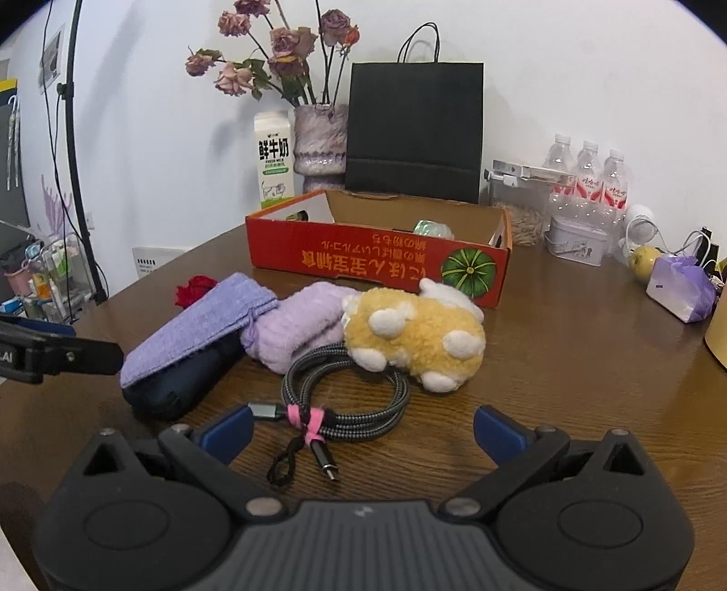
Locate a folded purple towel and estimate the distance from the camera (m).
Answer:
(300, 323), 0.254 m

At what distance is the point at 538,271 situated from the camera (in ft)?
1.498

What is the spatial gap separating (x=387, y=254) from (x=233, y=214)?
2.246 feet

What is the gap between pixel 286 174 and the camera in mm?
608

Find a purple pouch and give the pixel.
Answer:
(681,295)

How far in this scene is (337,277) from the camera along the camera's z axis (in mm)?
408

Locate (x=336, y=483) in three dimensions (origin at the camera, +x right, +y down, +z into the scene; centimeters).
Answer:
(-1.7, 9.0, 18.0)

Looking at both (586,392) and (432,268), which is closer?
(586,392)

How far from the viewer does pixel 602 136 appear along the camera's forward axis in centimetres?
47.5

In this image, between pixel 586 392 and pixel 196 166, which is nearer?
pixel 586 392

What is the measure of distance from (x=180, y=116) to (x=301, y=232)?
785 mm

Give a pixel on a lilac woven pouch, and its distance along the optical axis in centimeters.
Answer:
[200,318], 25.1 centimeters

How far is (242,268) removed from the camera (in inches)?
17.62

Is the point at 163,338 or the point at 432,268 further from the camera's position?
the point at 432,268

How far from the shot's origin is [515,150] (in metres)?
0.570

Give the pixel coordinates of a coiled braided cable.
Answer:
(345,400)

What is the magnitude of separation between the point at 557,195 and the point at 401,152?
1.012ft

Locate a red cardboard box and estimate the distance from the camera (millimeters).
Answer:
(372, 261), 374 millimeters

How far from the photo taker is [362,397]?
0.240 meters

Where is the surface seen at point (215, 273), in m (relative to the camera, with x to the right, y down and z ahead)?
(-0.209, -0.075, 0.435)

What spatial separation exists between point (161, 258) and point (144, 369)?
41.76 inches

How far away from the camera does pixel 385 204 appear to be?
0.559 m

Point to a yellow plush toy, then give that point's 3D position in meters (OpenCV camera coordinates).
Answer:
(413, 336), at (0.031, 0.006, 0.218)
